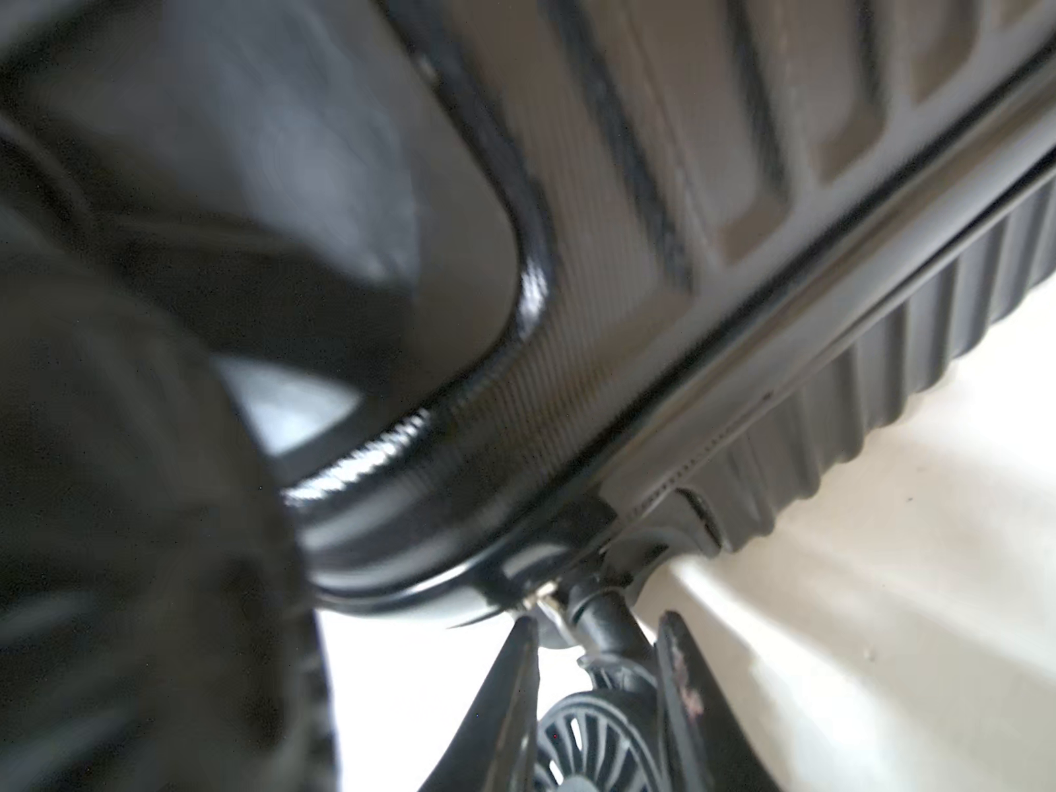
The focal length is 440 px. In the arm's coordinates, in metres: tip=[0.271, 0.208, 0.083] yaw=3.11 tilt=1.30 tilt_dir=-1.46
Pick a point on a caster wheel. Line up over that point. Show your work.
Caster wheel: at (598, 735)
Going straight down, the gripper lands at: (628, 679)
Error right in the image: about -0.008 m
Error up in the image: about -0.010 m
Image right, in the arm's axes = (cos(yaw), sin(yaw)) = (cos(3.11), sin(3.11)) = (-1.000, 0.032)
Image up, in the arm's axes = (-sin(yaw), cos(yaw)) = (-0.032, -1.000)
Move = error right * image right + error up * image up = -0.008 * (-1.000, 0.032) + (-0.010) * (-0.032, -1.000) = (0.008, 0.010) m
Target = tip + move = (0.271, 0.208) + (0.008, 0.010) = (0.279, 0.218) m
Length of the move = sqrt(0.008^2 + 0.010^2) = 0.013 m
Lined up already (within 0.02 m)? 0.013 < 0.02, so yes
